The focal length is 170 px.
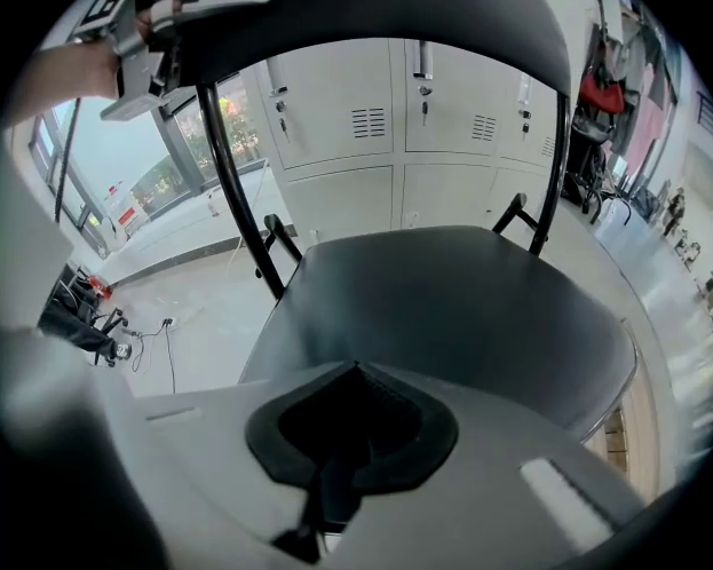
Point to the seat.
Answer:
(446, 300)

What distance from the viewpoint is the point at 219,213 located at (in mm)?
815

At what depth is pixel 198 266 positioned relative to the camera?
0.943m

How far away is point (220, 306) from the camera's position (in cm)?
75.6

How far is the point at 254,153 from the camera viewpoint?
2.867 ft

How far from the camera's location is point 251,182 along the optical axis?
0.805 metres

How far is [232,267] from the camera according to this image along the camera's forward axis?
90.8 cm

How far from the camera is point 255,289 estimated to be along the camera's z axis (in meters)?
0.802

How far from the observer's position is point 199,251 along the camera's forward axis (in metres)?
0.954
